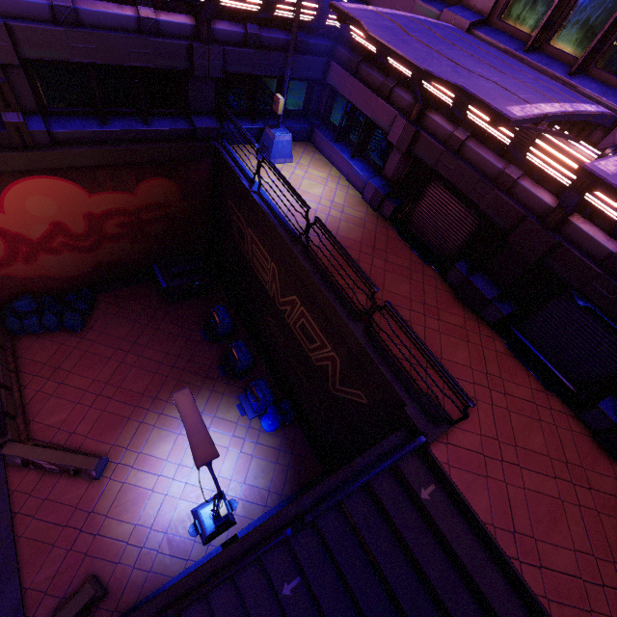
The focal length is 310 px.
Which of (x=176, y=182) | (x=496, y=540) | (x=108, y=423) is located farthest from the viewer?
(x=176, y=182)

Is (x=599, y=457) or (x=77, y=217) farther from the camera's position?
(x=77, y=217)

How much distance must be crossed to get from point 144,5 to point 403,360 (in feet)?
37.2

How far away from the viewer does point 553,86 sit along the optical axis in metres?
5.46

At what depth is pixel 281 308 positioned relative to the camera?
10719 mm

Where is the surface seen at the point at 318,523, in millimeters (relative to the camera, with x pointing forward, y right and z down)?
(6602, 217, 4590)

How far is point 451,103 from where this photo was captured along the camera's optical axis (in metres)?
7.96

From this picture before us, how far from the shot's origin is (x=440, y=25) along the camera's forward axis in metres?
6.39

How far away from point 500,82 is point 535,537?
8202mm

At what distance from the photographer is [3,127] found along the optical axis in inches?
316

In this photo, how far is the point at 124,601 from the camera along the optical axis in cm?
807

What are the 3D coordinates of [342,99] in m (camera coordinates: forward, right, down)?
(12.22, 1.36, -8.27)

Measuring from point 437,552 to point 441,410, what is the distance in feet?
9.00

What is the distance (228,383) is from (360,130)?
11.1 m

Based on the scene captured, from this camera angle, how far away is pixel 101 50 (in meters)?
7.95

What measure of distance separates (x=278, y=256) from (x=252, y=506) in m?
8.08

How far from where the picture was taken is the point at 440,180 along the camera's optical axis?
381 inches

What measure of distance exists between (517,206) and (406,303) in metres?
3.63

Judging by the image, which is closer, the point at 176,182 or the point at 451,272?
the point at 451,272

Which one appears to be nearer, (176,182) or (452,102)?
(452,102)

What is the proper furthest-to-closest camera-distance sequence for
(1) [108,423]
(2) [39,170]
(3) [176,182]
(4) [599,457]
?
(3) [176,182] > (1) [108,423] > (2) [39,170] > (4) [599,457]

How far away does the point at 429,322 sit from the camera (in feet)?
29.1

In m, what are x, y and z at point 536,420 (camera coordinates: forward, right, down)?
(7.77, 5.74, 2.83)
